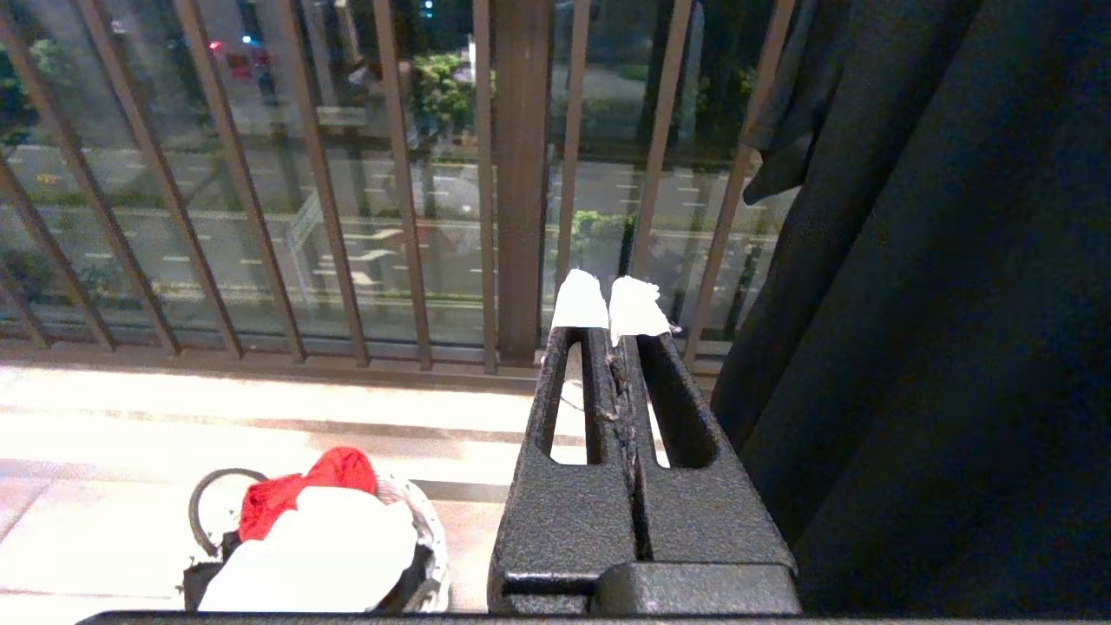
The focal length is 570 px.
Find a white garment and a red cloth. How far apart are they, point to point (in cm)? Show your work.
White garment: pixel (325, 565), depth ~ 72.1 cm
Red cloth: pixel (341, 470), depth ~ 88.6 cm
Offset across the image ~ 8.8 cm
Depth offset = 88.6 - 72.1 = 16.5 cm
Distance = sqrt(offset across the image**2 + depth offset**2) = sqrt(8.8**2 + 16.5**2) = 18.7 cm
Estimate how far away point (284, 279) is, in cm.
102.9
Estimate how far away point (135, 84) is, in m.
0.793
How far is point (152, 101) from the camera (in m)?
0.810
